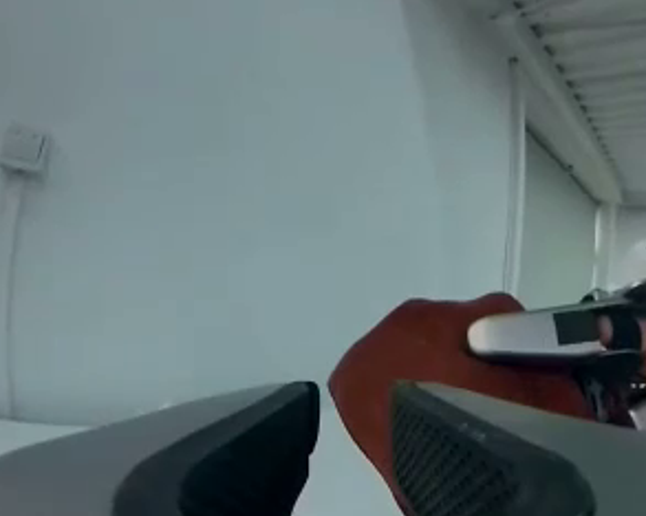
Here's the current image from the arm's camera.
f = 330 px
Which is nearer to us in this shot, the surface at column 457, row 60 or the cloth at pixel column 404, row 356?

the cloth at pixel column 404, row 356

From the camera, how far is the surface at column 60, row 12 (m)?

0.464 m

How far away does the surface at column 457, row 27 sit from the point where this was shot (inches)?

48.1 in

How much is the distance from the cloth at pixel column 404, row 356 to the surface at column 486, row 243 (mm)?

1451 mm

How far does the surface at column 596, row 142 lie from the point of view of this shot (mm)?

2580 mm

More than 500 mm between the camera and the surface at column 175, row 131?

yes

